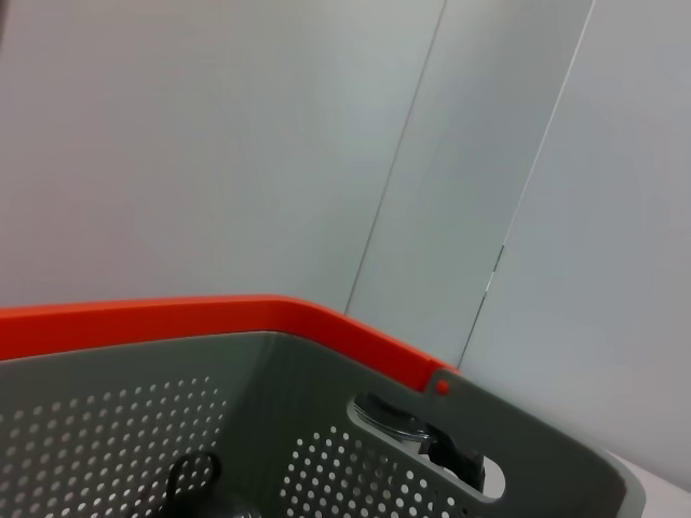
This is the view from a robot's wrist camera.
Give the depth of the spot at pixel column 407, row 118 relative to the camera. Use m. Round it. 0.63 m
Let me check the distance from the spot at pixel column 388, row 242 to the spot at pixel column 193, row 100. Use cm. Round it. 32 cm
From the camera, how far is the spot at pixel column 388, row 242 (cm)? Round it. 69 cm
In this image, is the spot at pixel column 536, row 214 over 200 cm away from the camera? No
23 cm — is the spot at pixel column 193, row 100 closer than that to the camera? No
